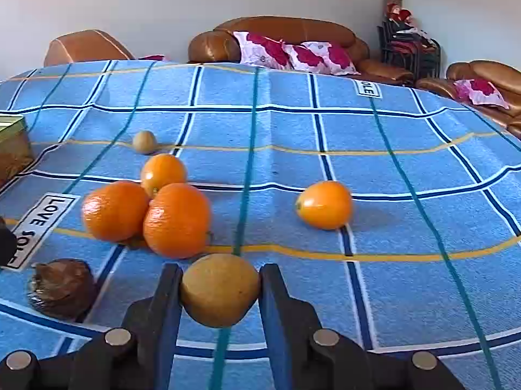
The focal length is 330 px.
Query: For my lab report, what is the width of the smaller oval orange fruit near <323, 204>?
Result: 1.6 inches or so.
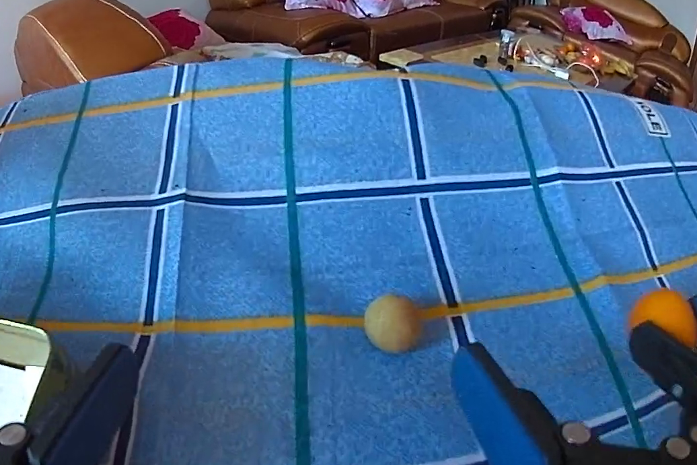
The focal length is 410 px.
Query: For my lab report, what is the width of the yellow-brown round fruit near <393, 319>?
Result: 1.0 inches or so.
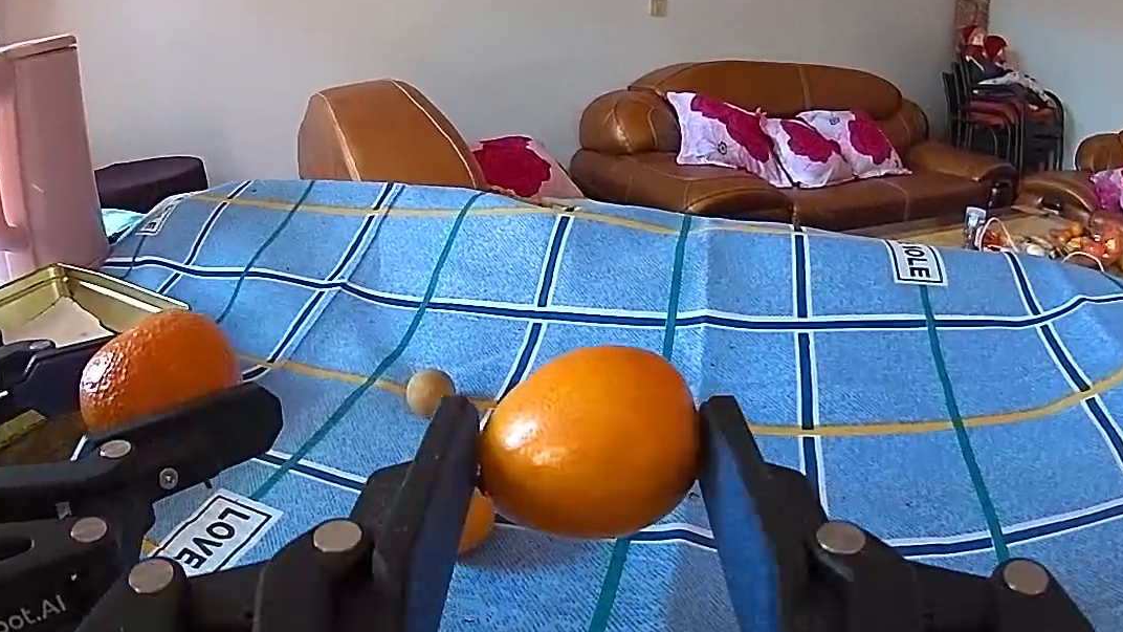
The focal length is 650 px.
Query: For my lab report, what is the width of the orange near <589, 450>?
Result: 1.5 inches or so.
